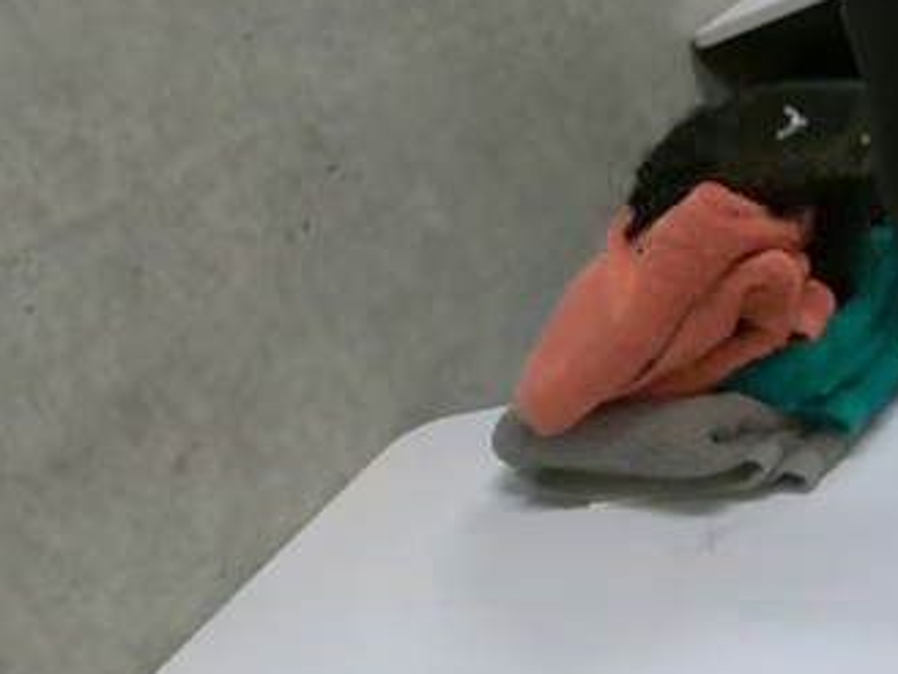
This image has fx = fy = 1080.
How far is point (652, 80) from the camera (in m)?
1.58
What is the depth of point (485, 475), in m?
0.79
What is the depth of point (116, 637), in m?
0.73
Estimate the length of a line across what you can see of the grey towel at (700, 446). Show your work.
Actual span ≈ 21.3 cm
Edges: (506, 462), (841, 435)
Span in the image = √((841 − 506)² + (462 − 435)²) = 336 px
